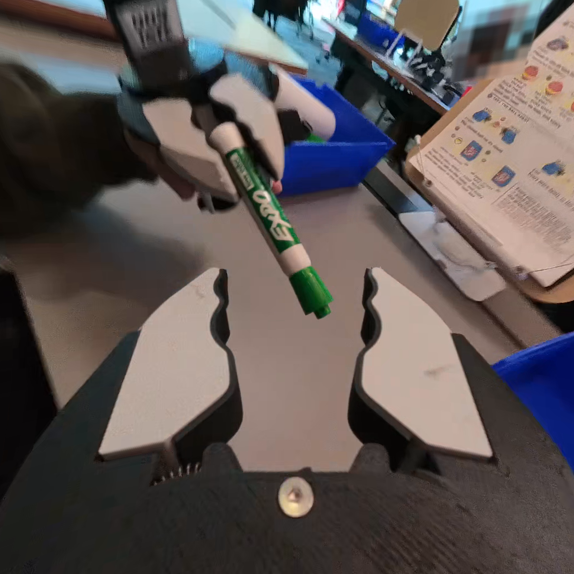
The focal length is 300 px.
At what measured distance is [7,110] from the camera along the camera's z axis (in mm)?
238

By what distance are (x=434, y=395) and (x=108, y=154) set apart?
0.997 ft

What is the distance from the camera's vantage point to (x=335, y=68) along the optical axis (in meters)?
4.236

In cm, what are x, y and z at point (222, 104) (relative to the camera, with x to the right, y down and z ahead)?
(-3.8, -11.2, 18.5)

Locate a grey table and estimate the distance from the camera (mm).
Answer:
(170,239), 346 mm

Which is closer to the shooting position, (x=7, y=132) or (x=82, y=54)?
(x=7, y=132)

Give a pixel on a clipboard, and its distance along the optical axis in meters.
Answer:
(556, 143), 0.418 meters

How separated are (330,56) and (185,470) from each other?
18.462 feet

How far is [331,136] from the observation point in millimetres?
626

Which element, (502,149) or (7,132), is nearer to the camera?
(7,132)

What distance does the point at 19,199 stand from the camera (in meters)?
0.267

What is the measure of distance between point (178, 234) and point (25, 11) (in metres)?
0.504

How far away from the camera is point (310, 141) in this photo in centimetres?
60.3

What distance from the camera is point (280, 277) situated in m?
0.376

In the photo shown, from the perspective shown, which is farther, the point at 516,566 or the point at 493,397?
the point at 493,397

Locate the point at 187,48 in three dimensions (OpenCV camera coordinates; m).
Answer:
(-0.070, -0.169, 0.216)

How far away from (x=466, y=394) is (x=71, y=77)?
63.5 cm

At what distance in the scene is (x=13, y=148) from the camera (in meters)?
0.243

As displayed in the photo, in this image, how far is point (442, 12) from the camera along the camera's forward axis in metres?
1.539

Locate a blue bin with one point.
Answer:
(325,159)
